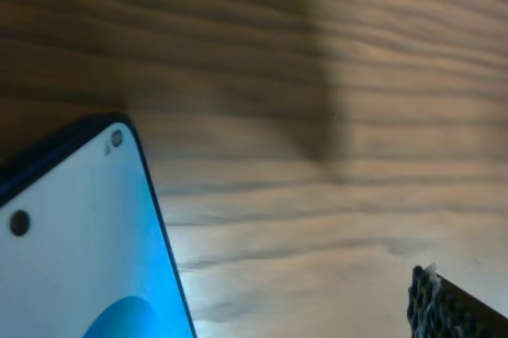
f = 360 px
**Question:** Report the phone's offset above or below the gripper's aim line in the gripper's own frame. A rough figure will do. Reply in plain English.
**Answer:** Estimate: 4 centimeters up.

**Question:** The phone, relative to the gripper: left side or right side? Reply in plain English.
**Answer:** Left, no doubt.

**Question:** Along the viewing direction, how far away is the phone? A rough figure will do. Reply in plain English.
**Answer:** It's 5 centimeters away.

